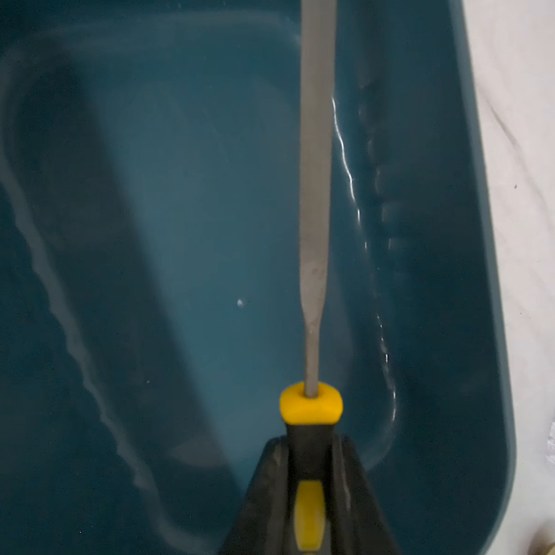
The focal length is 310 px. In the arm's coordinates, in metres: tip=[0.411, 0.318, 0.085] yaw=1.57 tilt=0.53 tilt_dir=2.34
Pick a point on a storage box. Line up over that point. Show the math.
Storage box: pixel (485, 240)
Going straight down, the gripper lands at: (264, 375)
Offset right in the picture ≈ 0.062 m
Offset up in the picture ≈ 0.061 m
Picture right, in the arm's axes = (cos(yaw), sin(yaw)) = (cos(1.57), sin(1.57)) = (0.001, 1.000)
Picture up, in the arm's axes = (-sin(yaw), cos(yaw)) = (-1.000, 0.001)
Move = offset right × picture right + offset up × picture up = 0.062 × (0.001, 1.000) + 0.061 × (-1.000, 0.001) = (-0.061, 0.062) m
New position = tip + move = (0.411, 0.318) + (-0.061, 0.062) = (0.350, 0.380) m
Distance to move = √((-0.061)² + 0.062²) = 0.087 m
Lined up before the move (within 0.02 m)? 0.087 ≥ 0.02, so no
